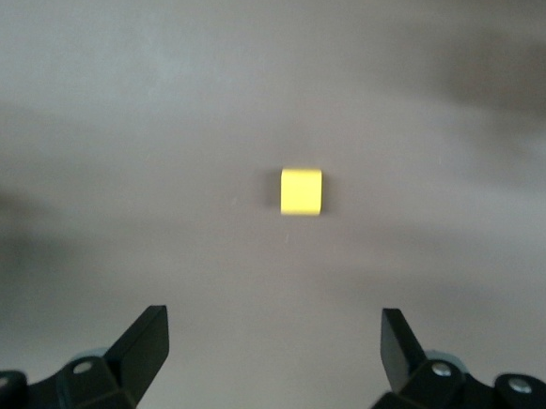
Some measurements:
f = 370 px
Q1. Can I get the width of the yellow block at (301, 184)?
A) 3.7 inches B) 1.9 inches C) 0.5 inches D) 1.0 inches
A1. B)

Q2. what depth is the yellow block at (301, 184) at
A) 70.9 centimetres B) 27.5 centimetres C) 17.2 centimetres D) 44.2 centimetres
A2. D)

